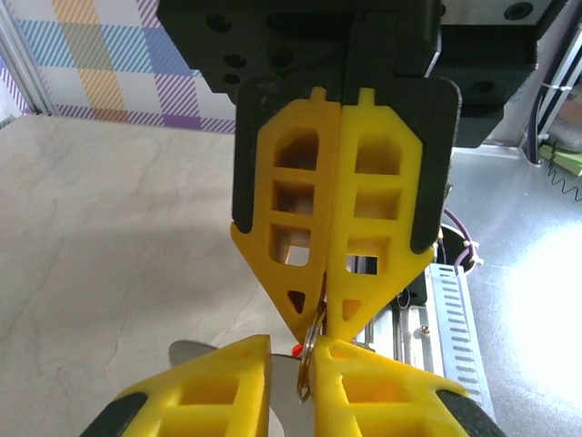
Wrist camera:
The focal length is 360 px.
1. So how much further back is point (93, 84) than point (103, 296), then, in cm? Round it. Say it as you would aloud.
Thirty-six centimetres
2. Is the gap between the camera and point (558, 417) smaller than 80 centimetres? Return a boolean.
True
3. For this image, determine the depth of point (545, 317). [cm] Round it. Say it as you would aloud.
Forty centimetres
4. Which is farther away in this picture, point (362, 162) or point (504, 317)?
Point (504, 317)
5. In this picture, how far from the camera is point (312, 86), in cm? Round it. Say it as you would aloud.
Nine centimetres
6. Distance, point (93, 84) to point (312, 86), in cm? Round it. Say it as you would aloud.
Eighty-five centimetres
